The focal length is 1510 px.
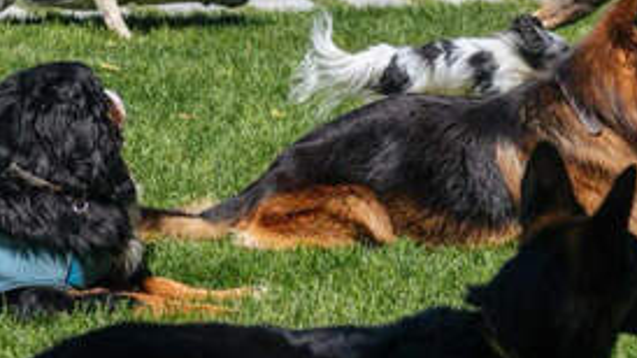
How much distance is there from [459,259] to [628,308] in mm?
2374

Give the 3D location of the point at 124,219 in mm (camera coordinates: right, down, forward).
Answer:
(-641, 134, 5124)

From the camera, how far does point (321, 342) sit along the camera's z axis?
3193 millimetres

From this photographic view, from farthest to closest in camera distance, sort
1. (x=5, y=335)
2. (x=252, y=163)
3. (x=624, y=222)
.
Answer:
(x=252, y=163), (x=5, y=335), (x=624, y=222)

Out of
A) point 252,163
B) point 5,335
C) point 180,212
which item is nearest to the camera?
point 5,335

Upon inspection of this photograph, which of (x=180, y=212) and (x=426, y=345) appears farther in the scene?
(x=180, y=212)

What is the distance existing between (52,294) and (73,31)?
623cm

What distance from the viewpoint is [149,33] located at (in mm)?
10782

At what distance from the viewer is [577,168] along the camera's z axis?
5.56 m

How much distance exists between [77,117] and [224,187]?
1838 mm

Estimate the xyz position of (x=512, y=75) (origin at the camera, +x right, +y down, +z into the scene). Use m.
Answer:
(0.93, -0.50, 7.24)

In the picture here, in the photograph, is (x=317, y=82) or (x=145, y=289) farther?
(x=317, y=82)

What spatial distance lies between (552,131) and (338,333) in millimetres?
2566

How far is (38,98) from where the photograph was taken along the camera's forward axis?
16.2ft

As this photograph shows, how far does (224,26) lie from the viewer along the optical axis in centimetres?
1101

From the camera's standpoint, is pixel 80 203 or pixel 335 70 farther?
pixel 335 70

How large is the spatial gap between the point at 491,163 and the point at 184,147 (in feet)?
7.08

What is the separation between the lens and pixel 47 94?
4.93 m

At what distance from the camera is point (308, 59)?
763 cm

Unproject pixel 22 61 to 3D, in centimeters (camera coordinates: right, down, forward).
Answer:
(-185, -74, 970)

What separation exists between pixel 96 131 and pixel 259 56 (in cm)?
473

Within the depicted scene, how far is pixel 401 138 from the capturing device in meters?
5.80

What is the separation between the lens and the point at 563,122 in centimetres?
563
